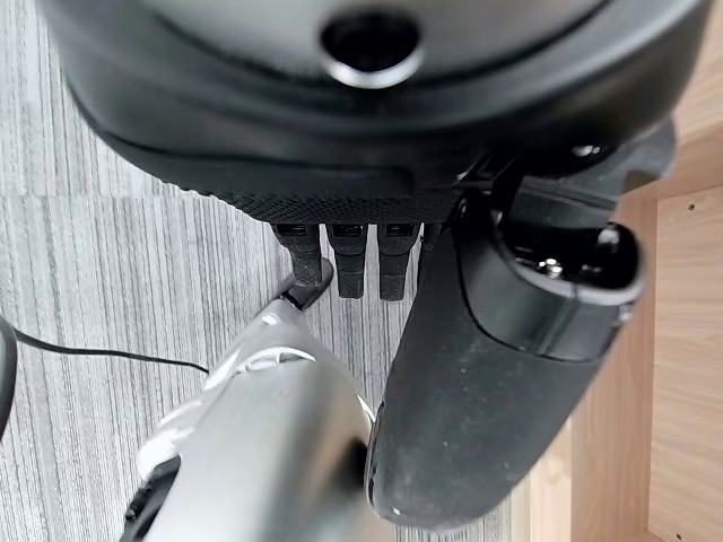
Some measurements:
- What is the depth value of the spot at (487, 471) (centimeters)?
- 7.3 centimeters
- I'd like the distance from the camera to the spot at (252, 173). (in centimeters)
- 6.3 centimeters
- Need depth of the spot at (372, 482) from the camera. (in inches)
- 3.7 inches
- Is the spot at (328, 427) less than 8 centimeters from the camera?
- No
